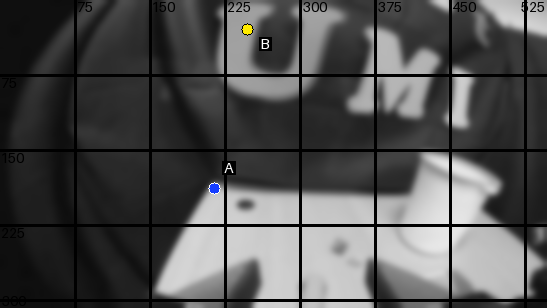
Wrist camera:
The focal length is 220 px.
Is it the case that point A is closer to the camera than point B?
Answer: no
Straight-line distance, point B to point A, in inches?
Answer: Between point B and point A, the distance is 20.7in.
